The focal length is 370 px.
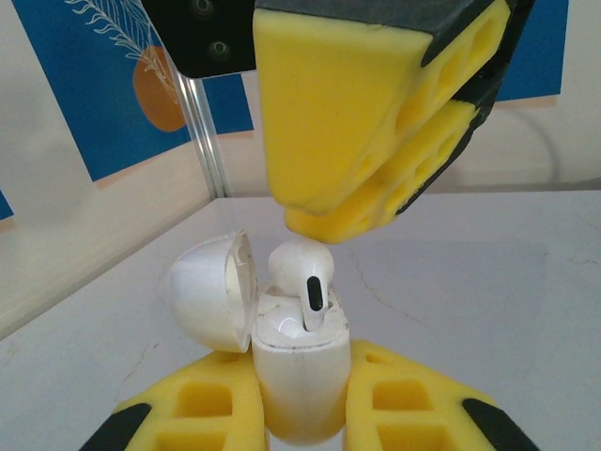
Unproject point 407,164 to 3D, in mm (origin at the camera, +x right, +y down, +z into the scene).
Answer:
(27, -15, 93)

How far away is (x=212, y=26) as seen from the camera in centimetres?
13.8

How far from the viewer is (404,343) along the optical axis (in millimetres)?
322

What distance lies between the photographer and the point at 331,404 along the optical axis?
7.1 cm

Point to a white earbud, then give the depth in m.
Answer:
(301, 268), 0.076 m

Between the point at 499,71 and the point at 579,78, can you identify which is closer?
the point at 499,71

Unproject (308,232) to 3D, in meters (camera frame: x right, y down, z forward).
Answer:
(0.002, 0.002, 0.092)

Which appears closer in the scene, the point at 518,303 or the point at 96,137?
the point at 518,303

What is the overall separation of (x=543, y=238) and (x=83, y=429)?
1.650ft

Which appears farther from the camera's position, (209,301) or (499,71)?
(499,71)

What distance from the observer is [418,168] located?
10.2 cm

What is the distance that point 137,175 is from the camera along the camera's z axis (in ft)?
2.20

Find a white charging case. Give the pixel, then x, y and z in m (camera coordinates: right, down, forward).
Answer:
(300, 381), at (0.000, 0.029, 0.067)

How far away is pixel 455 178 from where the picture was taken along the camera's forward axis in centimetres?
63.5

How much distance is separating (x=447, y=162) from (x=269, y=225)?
20.18 inches

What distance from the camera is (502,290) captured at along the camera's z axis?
358 millimetres

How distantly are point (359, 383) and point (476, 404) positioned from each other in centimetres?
2.0

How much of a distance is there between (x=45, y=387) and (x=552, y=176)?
2.361 ft

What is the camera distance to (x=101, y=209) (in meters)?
0.61
